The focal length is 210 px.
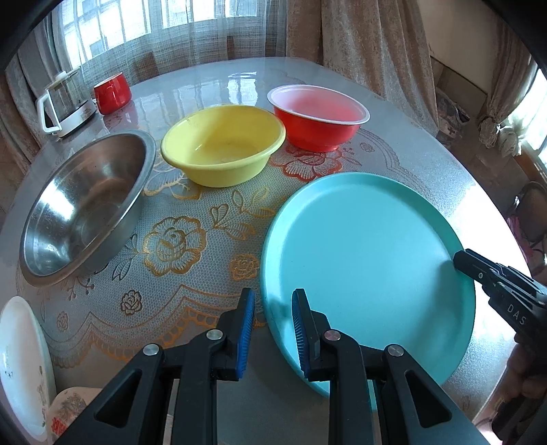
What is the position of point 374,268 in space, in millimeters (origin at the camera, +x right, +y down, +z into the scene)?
(81, 23, 151)

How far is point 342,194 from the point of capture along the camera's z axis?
0.183 metres

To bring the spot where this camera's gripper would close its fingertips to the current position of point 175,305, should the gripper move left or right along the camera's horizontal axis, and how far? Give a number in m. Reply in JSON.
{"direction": "left", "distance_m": 0.067}

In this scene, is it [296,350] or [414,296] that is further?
[414,296]

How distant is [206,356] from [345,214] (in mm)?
155

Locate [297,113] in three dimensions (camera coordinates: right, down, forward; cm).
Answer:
(2.4, -11.7, 17.0)

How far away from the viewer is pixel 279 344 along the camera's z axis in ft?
0.375

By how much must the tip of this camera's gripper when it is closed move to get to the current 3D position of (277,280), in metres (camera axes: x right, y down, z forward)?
(0.004, -0.007, 0.010)

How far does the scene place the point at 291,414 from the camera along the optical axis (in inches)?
3.85

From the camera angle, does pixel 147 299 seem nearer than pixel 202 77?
Yes

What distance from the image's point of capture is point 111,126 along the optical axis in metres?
0.279

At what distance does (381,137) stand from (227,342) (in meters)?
0.329

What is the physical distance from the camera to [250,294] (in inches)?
4.26

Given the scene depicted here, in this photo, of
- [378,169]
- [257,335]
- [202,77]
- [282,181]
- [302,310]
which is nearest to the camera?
[302,310]

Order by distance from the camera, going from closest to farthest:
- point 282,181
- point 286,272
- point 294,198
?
point 286,272 < point 294,198 < point 282,181

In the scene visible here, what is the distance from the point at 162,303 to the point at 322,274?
0.117 metres

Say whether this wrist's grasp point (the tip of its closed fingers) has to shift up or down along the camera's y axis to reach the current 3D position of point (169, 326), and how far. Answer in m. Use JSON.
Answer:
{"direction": "down", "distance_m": 0.025}

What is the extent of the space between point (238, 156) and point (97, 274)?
0.603 feet

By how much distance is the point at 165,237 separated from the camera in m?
0.160

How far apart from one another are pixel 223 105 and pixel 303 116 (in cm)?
9.4

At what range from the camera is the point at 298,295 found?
0.108 meters

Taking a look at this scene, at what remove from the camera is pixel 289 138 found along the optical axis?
0.221 m

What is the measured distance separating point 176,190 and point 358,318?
0.193m

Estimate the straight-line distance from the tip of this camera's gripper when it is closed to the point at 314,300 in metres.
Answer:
0.030

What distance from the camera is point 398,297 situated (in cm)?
13.8

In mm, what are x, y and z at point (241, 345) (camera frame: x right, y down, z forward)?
(-12, 42, 74)

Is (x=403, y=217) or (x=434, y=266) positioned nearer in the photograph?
(x=434, y=266)
